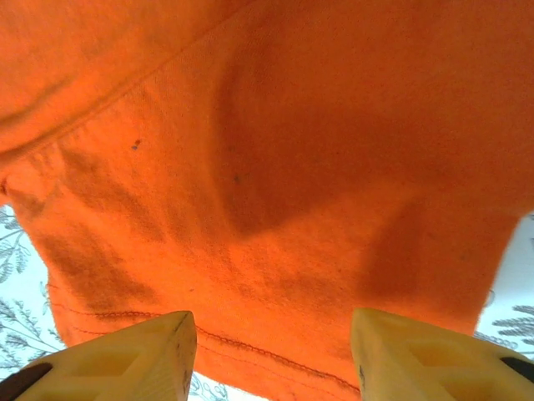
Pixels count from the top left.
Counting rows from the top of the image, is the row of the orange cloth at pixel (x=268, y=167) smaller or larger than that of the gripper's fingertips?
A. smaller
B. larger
A
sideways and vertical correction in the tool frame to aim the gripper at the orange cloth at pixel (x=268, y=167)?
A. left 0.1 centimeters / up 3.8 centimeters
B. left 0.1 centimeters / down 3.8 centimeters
A
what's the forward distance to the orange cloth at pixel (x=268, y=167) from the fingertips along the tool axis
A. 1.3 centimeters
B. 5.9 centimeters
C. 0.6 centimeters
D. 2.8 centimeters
D
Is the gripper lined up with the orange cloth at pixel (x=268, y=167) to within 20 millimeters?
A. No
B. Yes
A
